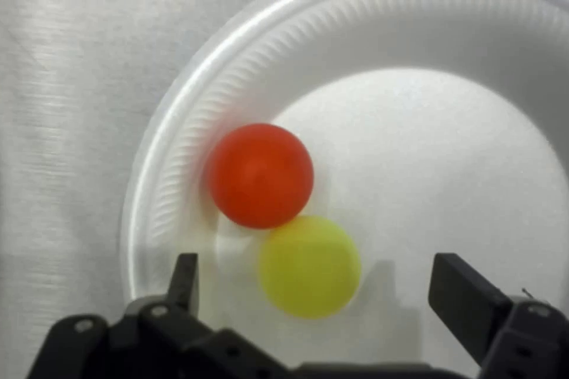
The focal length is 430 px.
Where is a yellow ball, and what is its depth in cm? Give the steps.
Position in the image: (310, 267)
Edges: (257, 267), (361, 267)
Span in pixels = 361 − 257 = 104 px
True span ≈ 4.1 cm
Depth = focal length × true span ÷ span in pixels = 430 × 4.1 ÷ 104 = 17.0 cm
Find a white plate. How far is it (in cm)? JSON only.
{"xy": [456, 177], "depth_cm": 18.1}
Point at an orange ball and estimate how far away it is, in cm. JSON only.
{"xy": [260, 175], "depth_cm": 15.2}
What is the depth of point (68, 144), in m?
0.183
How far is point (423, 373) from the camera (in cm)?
9.4
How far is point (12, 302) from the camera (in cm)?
19.8
